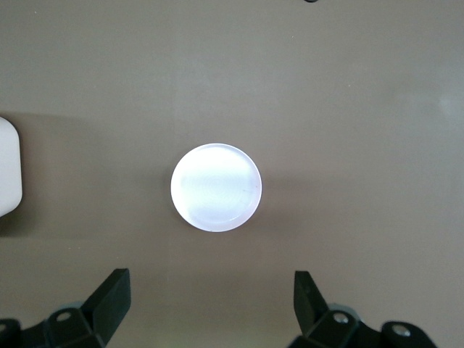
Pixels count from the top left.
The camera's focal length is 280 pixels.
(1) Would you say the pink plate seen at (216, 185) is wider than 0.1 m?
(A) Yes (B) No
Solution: (A)
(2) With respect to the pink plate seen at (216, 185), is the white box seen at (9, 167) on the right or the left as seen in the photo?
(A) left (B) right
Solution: (A)
